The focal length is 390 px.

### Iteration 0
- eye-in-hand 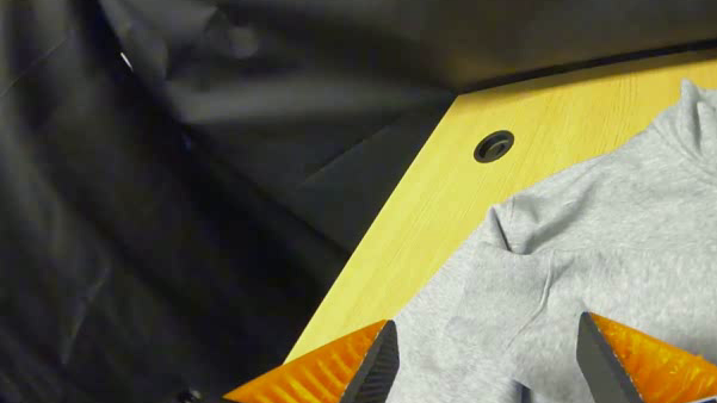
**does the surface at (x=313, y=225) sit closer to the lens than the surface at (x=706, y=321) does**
No

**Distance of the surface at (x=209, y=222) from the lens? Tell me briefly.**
The surface at (x=209, y=222) sits about 0.777 m away.

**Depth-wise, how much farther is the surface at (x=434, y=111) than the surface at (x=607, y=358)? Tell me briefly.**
Just about 0.469 m.

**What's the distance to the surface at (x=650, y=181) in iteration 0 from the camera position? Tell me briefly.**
Maybe 0.240 m.

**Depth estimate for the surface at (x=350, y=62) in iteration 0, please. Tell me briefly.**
Close to 0.508 m.


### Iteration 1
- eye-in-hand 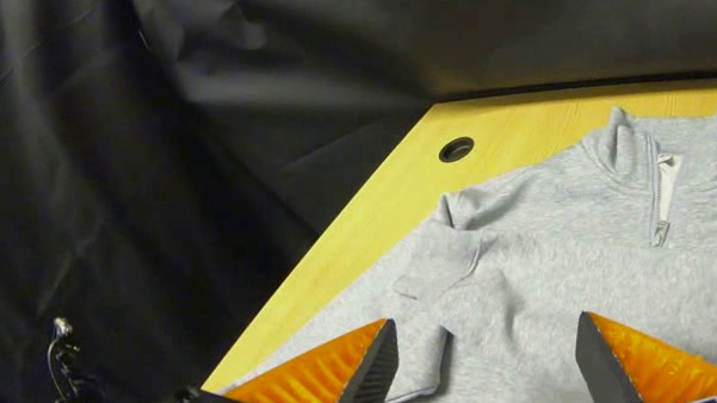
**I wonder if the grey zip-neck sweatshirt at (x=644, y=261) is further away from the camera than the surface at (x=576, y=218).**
No

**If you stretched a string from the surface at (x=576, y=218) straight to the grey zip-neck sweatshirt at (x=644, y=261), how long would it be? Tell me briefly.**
Just about 0.092 m.

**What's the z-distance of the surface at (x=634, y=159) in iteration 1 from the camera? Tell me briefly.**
Estimated at 0.303 m.


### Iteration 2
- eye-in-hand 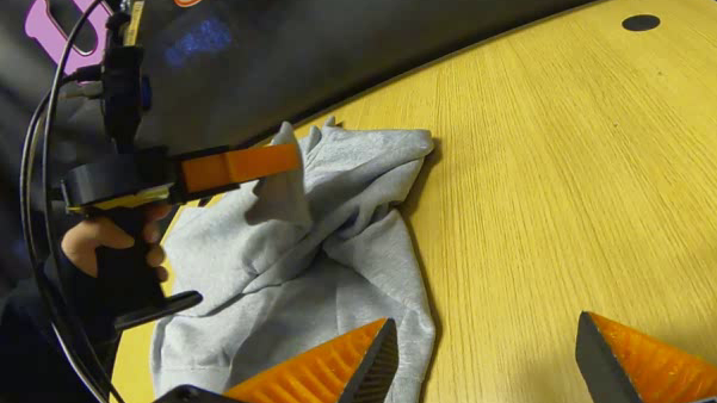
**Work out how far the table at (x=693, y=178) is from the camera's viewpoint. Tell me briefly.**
Its depth is about 0.212 m.


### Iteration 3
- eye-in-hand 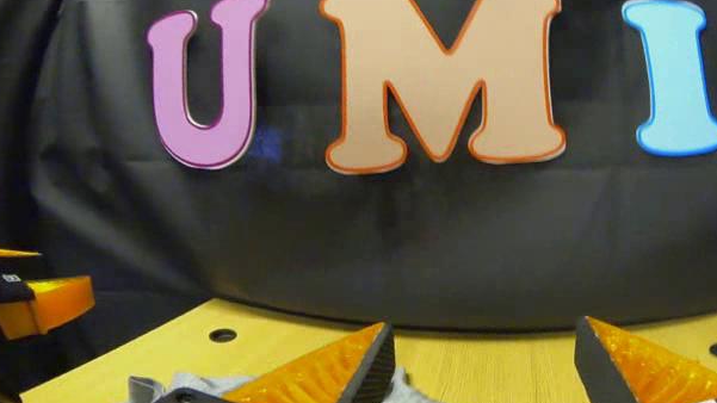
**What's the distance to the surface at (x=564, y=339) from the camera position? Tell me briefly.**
The camera is 0.545 m from the surface at (x=564, y=339).

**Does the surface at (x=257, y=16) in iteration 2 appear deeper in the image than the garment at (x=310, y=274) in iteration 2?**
Yes

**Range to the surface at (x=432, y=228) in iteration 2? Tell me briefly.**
The depth is 0.355 m.

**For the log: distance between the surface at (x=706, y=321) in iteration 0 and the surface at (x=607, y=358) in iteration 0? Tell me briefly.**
Around 0.144 m.

